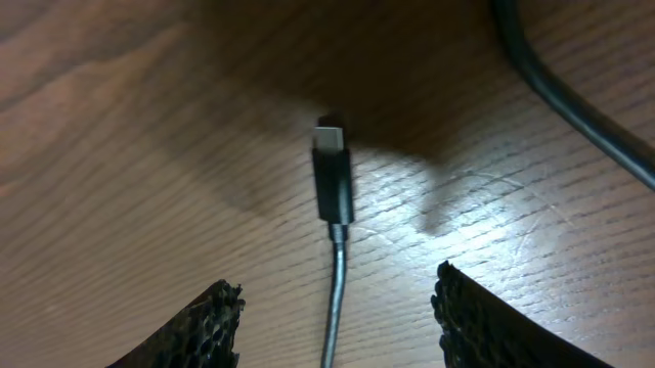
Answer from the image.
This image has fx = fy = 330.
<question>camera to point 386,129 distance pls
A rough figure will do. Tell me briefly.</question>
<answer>Point 386,129 appears at a camera distance of 0.10 m.</answer>
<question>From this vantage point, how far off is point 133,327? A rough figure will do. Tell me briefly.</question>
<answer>Point 133,327 sits 0.17 m from the camera.</answer>
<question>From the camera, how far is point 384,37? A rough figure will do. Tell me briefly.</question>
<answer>From the lens, point 384,37 is about 0.08 m away.</answer>
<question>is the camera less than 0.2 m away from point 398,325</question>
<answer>yep</answer>
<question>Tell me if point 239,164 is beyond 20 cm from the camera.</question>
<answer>nope</answer>
